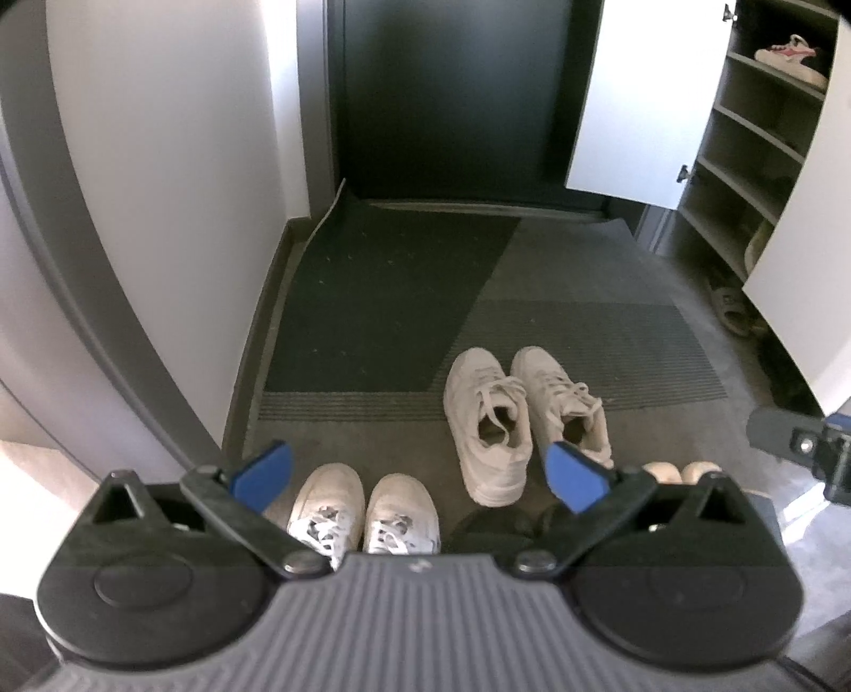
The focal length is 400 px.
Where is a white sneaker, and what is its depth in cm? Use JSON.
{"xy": [485, 409], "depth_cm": 56.9}
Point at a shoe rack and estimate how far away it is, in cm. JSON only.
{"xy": [740, 176], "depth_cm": 74.0}
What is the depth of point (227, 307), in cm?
57.8
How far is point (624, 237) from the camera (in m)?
1.085
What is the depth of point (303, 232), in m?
0.950
